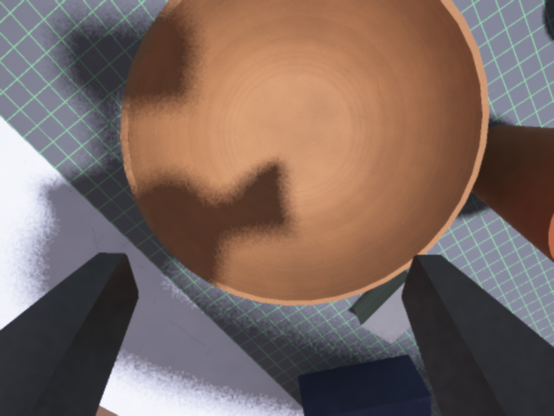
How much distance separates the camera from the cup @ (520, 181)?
~16.4 centimetres

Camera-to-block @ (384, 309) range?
~23.8 centimetres

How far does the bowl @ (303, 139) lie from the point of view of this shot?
~20.4 centimetres

